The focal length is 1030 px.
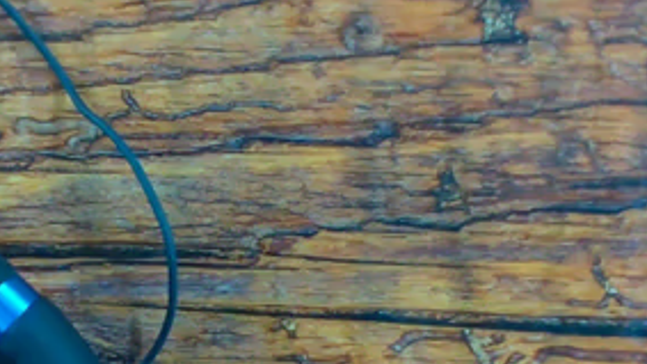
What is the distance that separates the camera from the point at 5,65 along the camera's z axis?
1.066ft

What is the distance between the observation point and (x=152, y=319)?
1.047 ft

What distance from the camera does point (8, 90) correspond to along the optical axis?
32.5 centimetres

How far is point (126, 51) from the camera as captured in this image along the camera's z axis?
1.054 ft

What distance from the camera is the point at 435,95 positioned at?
0.318 metres
